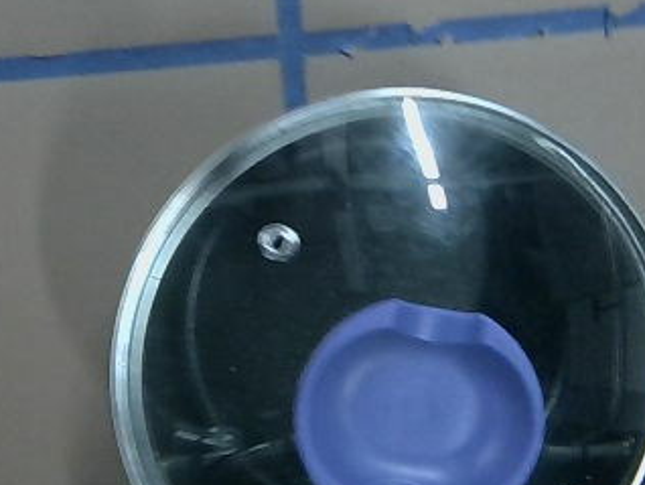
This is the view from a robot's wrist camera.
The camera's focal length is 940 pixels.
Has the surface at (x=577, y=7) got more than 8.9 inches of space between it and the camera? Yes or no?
yes
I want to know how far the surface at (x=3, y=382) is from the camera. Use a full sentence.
The camera depth at the surface at (x=3, y=382) is 14.9 inches.
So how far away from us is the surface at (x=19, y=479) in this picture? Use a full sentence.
From the viewpoint of this photo, the surface at (x=19, y=479) is 15.0 inches away.
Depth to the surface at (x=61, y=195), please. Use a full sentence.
Relative to the camera, the surface at (x=61, y=195) sits at a depth of 14.7 inches.
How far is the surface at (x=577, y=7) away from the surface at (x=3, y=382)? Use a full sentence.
The direct distance between the surface at (x=577, y=7) and the surface at (x=3, y=382) works out to 10.8 inches.
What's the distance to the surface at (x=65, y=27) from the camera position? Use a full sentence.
In this image, the depth of the surface at (x=65, y=27) is roughly 14.4 inches.
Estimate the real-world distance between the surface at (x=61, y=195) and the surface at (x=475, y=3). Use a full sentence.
The distance separating the surface at (x=61, y=195) and the surface at (x=475, y=3) is roughly 7.2 inches.
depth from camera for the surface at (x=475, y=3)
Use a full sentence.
The z-distance from the camera to the surface at (x=475, y=3) is 14.7 inches.
